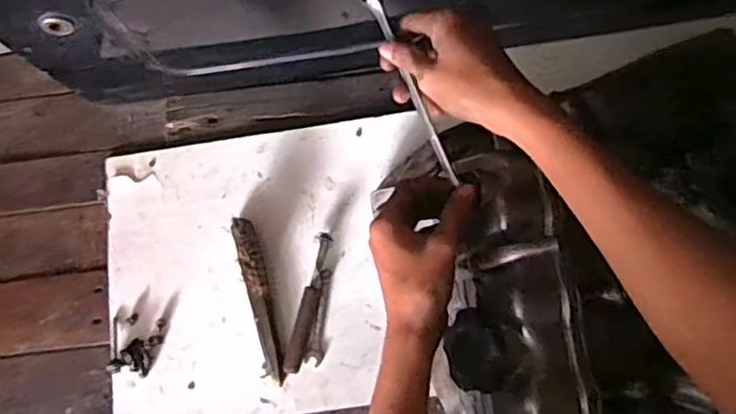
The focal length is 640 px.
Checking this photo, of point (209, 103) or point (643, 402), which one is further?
point (209, 103)

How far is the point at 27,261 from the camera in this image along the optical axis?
85.1 centimetres

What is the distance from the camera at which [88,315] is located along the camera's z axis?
81.3 cm

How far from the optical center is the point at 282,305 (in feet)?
2.54

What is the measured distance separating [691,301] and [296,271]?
19.86 inches

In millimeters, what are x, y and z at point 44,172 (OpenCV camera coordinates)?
(-445, -47, 882)

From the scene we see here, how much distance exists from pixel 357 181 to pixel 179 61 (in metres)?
0.27

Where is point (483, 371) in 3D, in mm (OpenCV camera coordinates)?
(87, 124, 482)

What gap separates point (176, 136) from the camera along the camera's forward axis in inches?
33.98

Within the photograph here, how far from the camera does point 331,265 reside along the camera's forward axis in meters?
0.80

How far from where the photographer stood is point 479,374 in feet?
1.59

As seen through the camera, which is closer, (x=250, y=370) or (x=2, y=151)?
(x=250, y=370)

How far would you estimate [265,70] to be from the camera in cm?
83.7

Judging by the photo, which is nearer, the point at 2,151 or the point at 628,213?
the point at 628,213

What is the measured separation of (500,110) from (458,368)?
20.3 cm

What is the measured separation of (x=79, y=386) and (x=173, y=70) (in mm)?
409

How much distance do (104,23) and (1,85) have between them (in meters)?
0.33

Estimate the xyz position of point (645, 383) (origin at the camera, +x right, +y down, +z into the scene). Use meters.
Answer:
(0.198, 0.126, 0.457)

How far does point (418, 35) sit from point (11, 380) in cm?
69.7

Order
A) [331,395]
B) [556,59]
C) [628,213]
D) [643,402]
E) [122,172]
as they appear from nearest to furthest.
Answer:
1. [628,213]
2. [643,402]
3. [331,395]
4. [122,172]
5. [556,59]

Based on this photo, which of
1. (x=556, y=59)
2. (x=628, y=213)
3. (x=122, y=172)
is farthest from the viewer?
(x=556, y=59)

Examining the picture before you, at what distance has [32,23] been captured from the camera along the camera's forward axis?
649 millimetres

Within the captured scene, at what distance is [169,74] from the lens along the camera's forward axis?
31.14 inches
